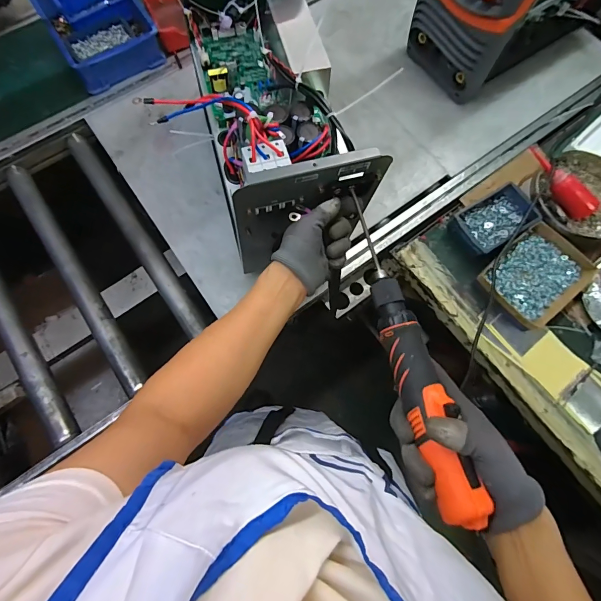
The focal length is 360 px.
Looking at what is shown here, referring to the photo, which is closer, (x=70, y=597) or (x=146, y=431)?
(x=70, y=597)

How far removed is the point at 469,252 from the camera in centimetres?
72.7

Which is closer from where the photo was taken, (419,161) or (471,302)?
(471,302)

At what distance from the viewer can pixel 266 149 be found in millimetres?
426

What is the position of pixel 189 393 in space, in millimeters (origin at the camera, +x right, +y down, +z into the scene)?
(-112, 90, 353)

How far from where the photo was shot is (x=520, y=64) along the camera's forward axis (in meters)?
0.89

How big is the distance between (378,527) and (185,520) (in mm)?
121

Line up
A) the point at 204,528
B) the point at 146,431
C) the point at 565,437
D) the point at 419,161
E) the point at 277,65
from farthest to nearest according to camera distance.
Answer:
the point at 419,161 > the point at 565,437 > the point at 277,65 > the point at 146,431 > the point at 204,528

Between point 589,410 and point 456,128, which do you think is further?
point 456,128

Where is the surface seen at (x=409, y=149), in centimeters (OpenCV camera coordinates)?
(24.7, -35.0, 81.8)

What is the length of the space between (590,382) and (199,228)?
0.79 metres

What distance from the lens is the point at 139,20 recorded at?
0.82 m

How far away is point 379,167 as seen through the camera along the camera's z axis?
44.2 centimetres

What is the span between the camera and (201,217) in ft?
2.42

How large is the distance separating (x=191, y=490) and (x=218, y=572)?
0.05 m

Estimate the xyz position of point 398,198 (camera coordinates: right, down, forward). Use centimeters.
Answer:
(21.1, -22.7, 78.7)

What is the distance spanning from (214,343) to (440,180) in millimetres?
663

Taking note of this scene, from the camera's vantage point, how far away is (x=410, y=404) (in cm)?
36.2

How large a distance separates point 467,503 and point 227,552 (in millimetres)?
224

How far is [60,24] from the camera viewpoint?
802 millimetres

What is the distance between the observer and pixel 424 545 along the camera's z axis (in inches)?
9.77

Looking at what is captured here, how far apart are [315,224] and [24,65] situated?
91.4cm

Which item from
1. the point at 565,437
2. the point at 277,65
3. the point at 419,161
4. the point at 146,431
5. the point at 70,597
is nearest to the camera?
the point at 70,597
